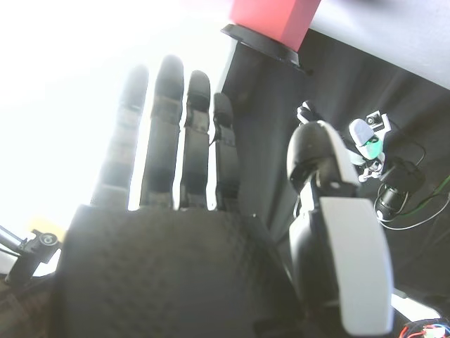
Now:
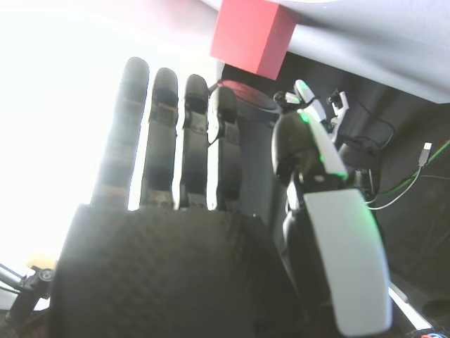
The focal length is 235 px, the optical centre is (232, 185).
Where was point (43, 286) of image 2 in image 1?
[44, 251]
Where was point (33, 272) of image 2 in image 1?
[33, 236]
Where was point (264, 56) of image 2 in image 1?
[289, 21]
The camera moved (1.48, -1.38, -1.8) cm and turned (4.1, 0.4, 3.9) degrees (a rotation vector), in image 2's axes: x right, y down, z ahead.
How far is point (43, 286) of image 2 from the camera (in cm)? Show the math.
Same point in image 1: (44, 251)
Lens distortion: too large to triangulate
Depth ~ 29.6 cm
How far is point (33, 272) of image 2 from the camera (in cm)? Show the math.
Same point in image 1: (33, 236)
Lens distortion: too large to triangulate
Depth ~ 30.4 cm
